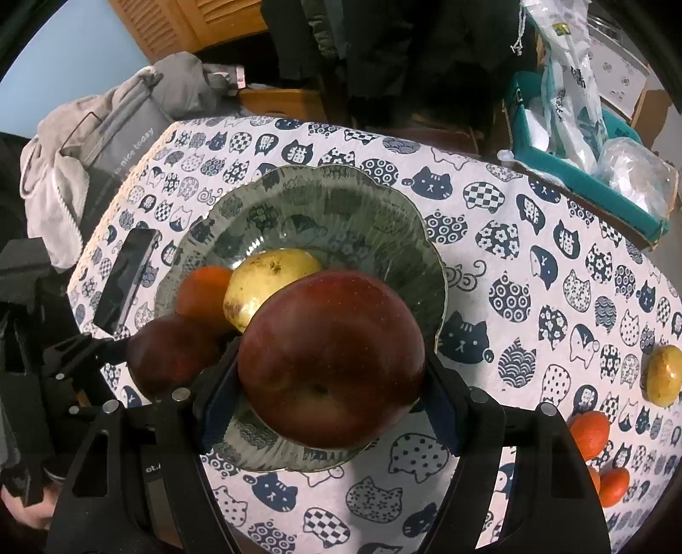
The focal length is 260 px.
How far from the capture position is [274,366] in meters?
0.087

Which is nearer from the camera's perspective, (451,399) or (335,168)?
(451,399)

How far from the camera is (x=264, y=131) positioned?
0.297 metres

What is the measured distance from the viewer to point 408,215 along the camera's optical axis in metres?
0.173

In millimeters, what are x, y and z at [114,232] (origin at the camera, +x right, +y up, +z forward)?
(-365, 73, 330)

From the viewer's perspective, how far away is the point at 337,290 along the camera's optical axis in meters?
0.094

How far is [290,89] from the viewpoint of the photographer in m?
0.604

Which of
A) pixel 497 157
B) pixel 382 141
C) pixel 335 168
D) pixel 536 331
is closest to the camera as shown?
pixel 536 331

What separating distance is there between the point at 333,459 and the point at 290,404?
2.74 inches

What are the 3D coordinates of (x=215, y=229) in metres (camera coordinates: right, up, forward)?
(-0.125, 0.051, 0.267)

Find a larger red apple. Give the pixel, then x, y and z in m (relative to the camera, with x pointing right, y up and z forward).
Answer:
(330,358), at (0.000, -0.027, 0.084)

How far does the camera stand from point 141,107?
34.6cm

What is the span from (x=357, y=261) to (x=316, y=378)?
150 mm

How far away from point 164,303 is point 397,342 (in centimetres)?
22.3

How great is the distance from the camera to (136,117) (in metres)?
0.349

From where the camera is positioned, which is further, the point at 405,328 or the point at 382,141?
the point at 382,141

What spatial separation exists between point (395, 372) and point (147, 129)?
60.2 centimetres

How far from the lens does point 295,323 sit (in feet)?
0.289
